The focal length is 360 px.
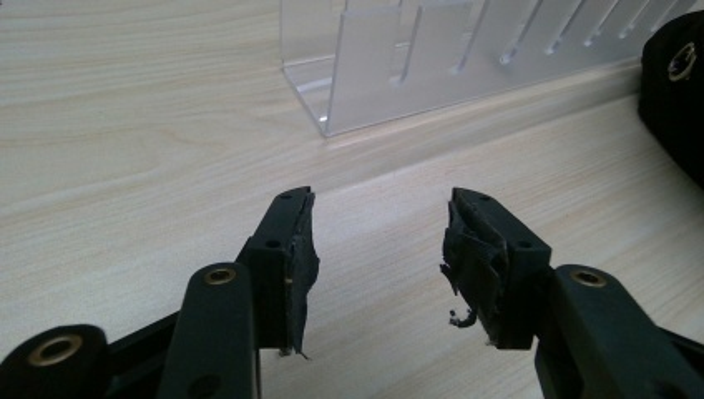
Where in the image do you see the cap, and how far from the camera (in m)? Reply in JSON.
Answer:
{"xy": [676, 92], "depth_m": 0.225}

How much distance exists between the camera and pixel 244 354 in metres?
0.053

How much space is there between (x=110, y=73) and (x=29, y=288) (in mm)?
124

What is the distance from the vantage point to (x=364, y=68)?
6.40 inches

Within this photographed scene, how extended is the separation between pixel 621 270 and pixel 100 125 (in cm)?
26.6

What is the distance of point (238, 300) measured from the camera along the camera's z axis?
0.210 ft

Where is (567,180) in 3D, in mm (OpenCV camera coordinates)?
(123, -11, 205)

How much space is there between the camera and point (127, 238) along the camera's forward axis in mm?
146

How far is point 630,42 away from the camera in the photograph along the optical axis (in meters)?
0.262

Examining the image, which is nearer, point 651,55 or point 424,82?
point 424,82

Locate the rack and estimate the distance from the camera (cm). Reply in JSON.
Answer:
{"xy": [432, 57], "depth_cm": 17.7}

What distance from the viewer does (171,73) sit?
0.677 feet

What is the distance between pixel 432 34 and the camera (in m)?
0.165

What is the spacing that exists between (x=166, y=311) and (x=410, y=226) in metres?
0.107

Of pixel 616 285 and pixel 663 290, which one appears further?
pixel 663 290

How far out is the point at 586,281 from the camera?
6.9 cm

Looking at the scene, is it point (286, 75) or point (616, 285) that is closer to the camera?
point (616, 285)

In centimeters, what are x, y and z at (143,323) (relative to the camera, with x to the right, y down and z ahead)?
(-7.5, 4.4, 12.9)

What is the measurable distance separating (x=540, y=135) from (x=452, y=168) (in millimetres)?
73
